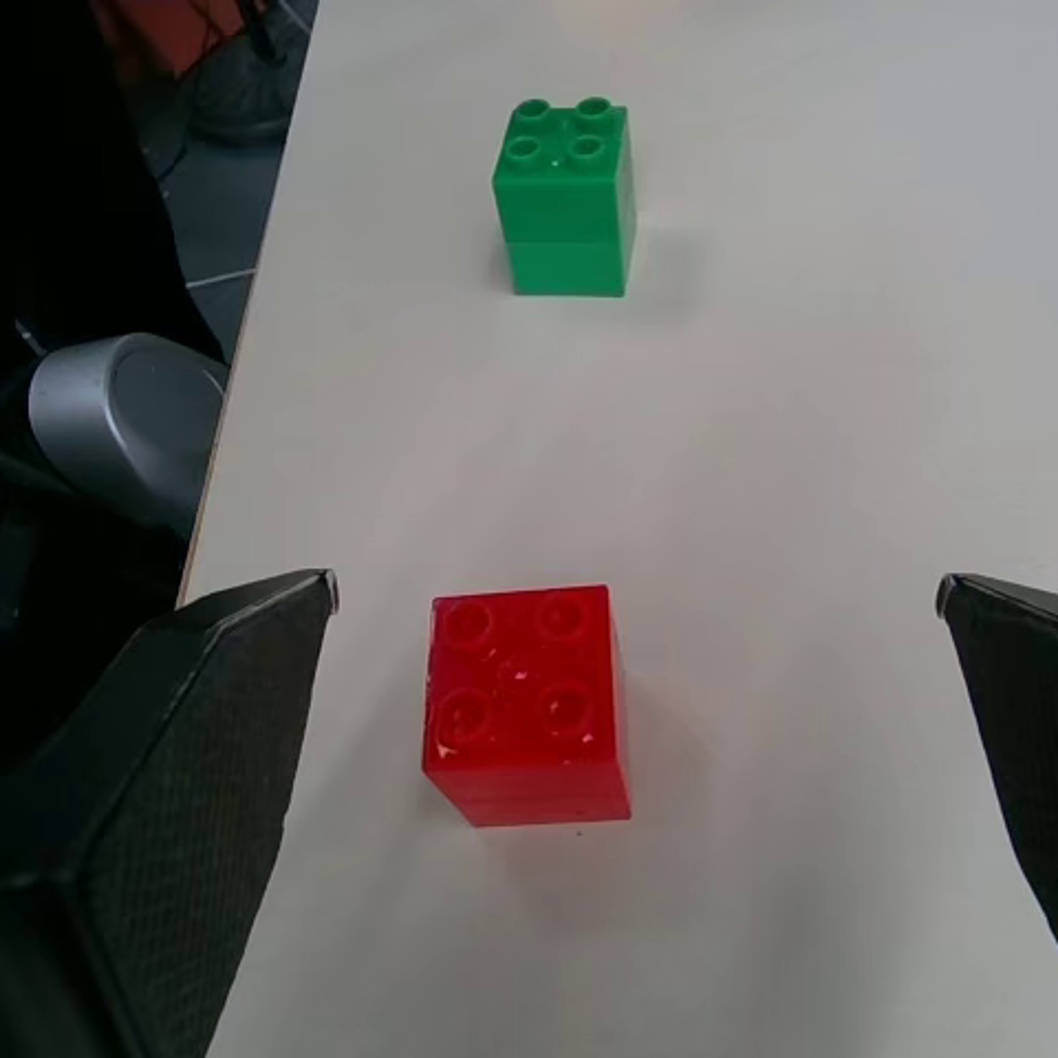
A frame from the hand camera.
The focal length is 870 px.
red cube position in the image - (523, 699)
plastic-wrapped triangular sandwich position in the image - Plastic-wrapped triangular sandwich not visible.
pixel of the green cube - (565, 192)
